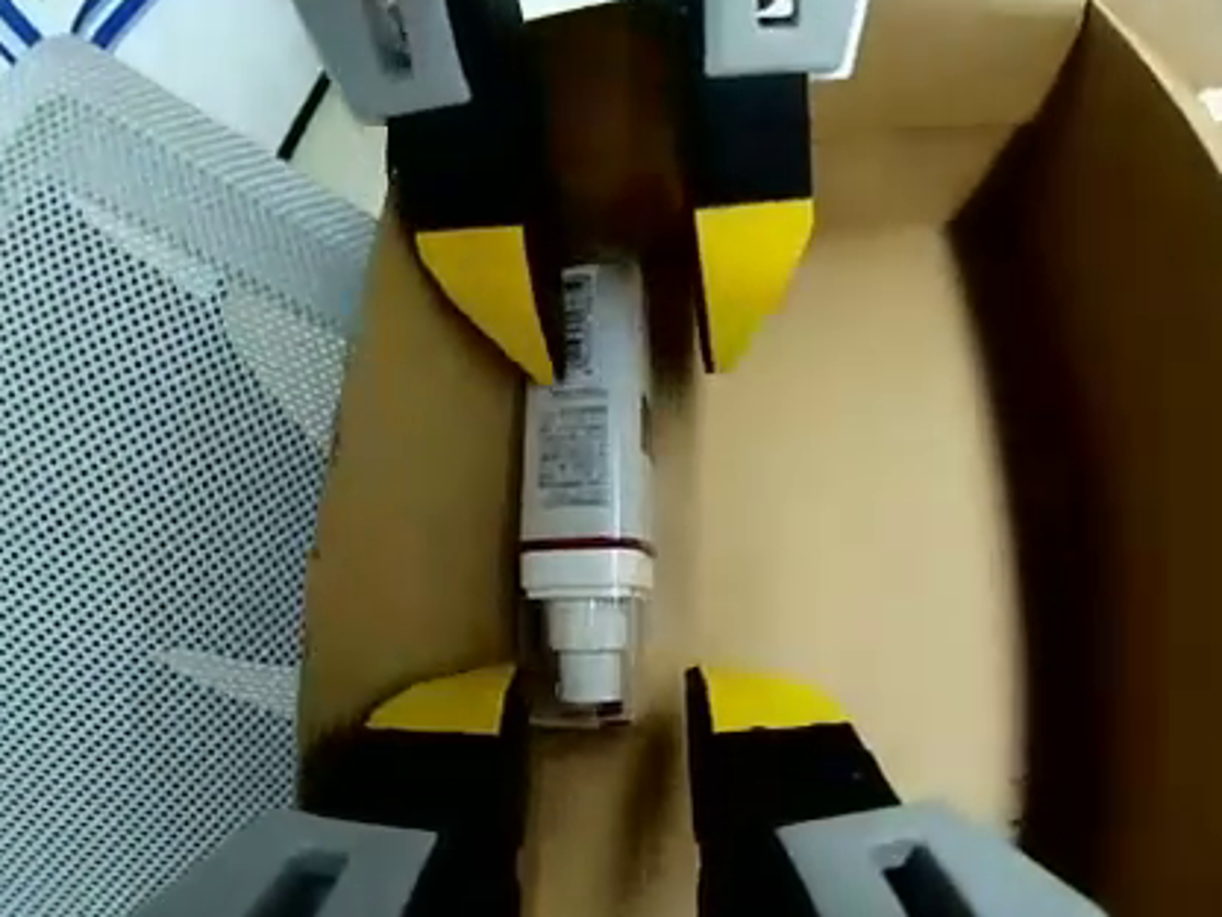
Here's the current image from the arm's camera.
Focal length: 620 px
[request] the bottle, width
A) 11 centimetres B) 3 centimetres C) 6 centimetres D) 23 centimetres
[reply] B) 3 centimetres
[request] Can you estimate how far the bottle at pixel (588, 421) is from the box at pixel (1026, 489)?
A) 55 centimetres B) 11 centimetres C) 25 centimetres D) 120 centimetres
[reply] B) 11 centimetres
